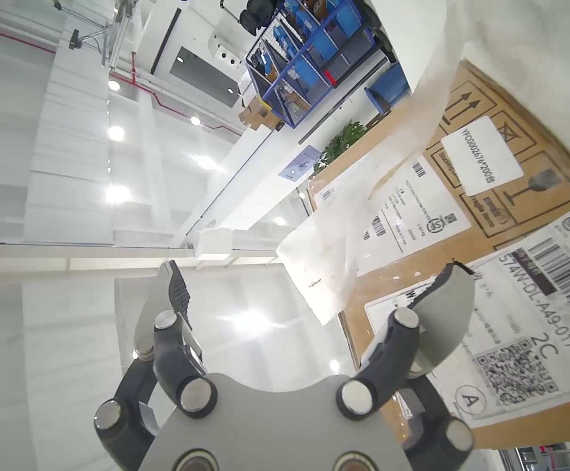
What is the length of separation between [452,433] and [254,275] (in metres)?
4.739

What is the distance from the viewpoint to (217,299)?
158.09 inches

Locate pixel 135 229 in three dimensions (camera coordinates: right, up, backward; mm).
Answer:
(-2371, 144, -3531)

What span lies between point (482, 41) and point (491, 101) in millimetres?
40

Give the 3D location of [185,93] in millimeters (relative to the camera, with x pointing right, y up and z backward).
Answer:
(-2351, 3584, -5233)

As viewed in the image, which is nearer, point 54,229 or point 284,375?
point 54,229

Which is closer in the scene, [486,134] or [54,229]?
[486,134]

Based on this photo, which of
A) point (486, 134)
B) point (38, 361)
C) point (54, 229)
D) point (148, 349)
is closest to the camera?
point (148, 349)

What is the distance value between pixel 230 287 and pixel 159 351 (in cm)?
440.9

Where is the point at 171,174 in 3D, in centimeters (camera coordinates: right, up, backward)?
(-223.5, 129.2, -441.9)

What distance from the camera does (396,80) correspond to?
2.534 m

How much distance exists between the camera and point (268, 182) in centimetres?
372.1

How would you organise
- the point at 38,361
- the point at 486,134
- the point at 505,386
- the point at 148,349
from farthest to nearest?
1. the point at 38,361
2. the point at 486,134
3. the point at 505,386
4. the point at 148,349

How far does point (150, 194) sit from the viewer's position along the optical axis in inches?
154.08

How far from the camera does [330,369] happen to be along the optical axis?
4505 mm

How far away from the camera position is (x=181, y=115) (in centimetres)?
519.3

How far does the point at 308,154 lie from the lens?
3.477 meters

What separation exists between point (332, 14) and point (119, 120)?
13.833ft

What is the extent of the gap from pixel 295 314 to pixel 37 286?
403.5 cm

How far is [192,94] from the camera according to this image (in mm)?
5293

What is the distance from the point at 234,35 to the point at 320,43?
3129mm

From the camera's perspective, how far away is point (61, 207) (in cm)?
275.2

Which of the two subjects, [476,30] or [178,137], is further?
[178,137]
